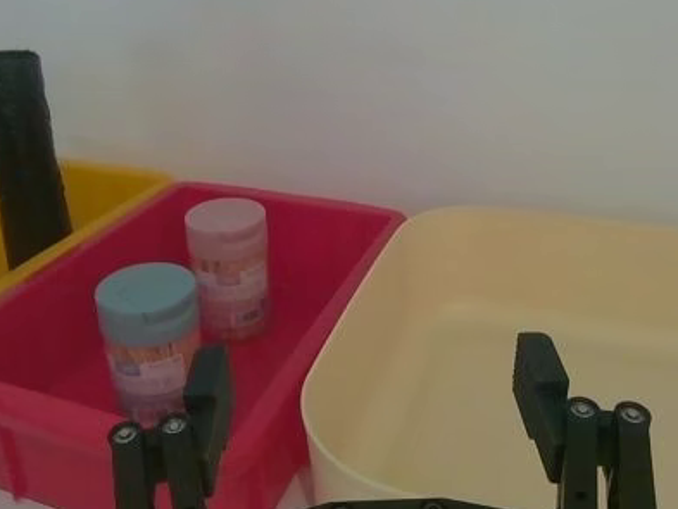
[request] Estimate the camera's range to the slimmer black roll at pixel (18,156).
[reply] 43.4 centimetres
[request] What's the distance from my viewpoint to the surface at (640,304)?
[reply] 41.2 centimetres
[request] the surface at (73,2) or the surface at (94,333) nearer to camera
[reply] The surface at (94,333)
